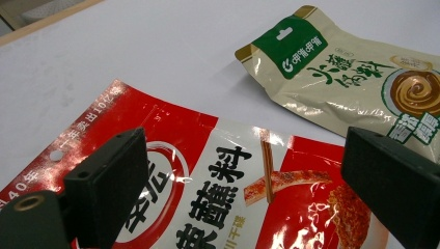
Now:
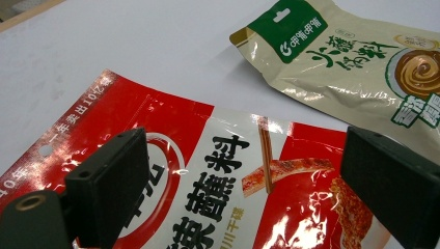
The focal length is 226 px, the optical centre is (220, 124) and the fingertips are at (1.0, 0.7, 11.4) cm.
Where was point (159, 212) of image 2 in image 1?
[163, 218]
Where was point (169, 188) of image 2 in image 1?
[173, 195]
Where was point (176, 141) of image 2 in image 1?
[182, 150]
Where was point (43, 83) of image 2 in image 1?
[54, 90]
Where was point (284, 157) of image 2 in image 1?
[285, 168]
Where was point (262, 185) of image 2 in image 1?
[263, 195]
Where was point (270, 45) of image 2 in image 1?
[273, 61]
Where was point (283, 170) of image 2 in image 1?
[284, 181]
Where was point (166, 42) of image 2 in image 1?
[174, 54]
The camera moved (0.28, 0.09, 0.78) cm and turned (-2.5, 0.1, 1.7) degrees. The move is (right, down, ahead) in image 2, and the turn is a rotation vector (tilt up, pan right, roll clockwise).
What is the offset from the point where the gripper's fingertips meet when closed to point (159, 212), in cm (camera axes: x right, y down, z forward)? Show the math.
Match in image 1: (163, 218)
Lens distortion: small
Without the rotation = (163, 218) rotated by (2.5, -0.1, -1.7) degrees = (166, 208)
Parallax in x = 166 - 159 = 7 px, too small to triangulate
Depth ≈ 13.4 cm
Right of the camera = (x - centre x) · depth / focal length = (159 - 220) · 13.4 / 226 = -3.6 cm
Down from the camera = (y - centre y) · depth / focal length = (212 - 124) · 13.4 / 226 = 5.2 cm
Offset = (right, down, depth) - fingertips = (-3.6, 5.2, 13.4) - (1.0, 0.7, 11.4) = (-4.6, 4.5, 2.0) cm
Between the fingers? no
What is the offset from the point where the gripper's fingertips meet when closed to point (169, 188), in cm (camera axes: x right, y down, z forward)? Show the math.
Match in image 1: (173, 195)
Lens distortion: small
Without the rotation = (173, 195) rotated by (2.5, -0.1, -1.7) degrees = (175, 186)
Parallax in x = 175 - 169 = 6 px, too small to triangulate
Depth ≈ 14.2 cm
Right of the camera = (x - centre x) · depth / focal length = (169 - 220) · 14.2 / 226 = -3.2 cm
Down from the camera = (y - centre y) · depth / focal length = (188 - 124) · 14.2 / 226 = 4.0 cm
Offset = (right, down, depth) - fingertips = (-3.2, 4.0, 14.2) - (1.0, 0.7, 11.4) = (-4.2, 3.3, 2.8) cm
Between the fingers? no
